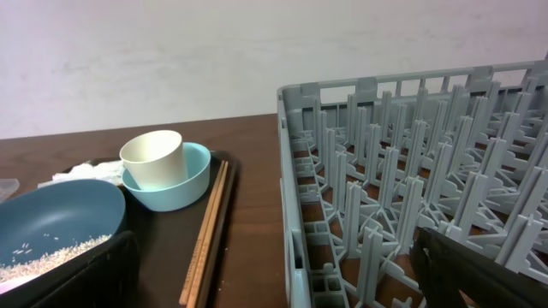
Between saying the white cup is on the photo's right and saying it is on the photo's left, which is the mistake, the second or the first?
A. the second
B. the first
B
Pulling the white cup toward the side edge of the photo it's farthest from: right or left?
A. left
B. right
B
